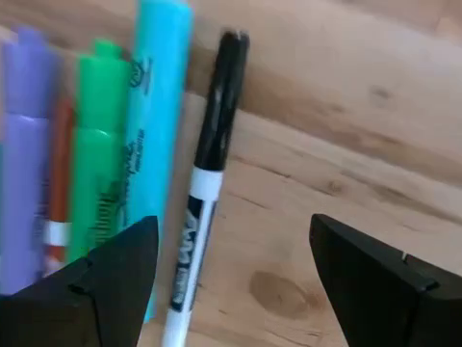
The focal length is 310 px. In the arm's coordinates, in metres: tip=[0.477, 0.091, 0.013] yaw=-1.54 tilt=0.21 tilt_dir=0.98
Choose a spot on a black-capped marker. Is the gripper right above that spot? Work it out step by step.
Black-capped marker: pixel (202, 217)
Where the gripper would land: (241, 210)
Error right in the picture ≈ -0.014 m
Error up in the picture ≈ 0.000 m
Picture right, in the arm's axes = (cos(yaw), sin(yaw)) = (cos(-1.54), sin(-1.54)) = (0.031, -1.000)
Picture up, in the arm's axes = (-sin(yaw), cos(yaw)) = (1.000, 0.031)
Move = error right × picture right + error up × picture up = -0.014 × (0.031, -1.000) + 0.000 × (1.000, 0.031) = (0.000, 0.014) m
New position = tip + move = (0.477, 0.091) + (0.000, 0.014) = (0.477, 0.105) m
Length of the move = √(0.000² + 0.014²) = 0.014 m
Lined up (within 0.02 m)? 0.014 < 0.02, so yes
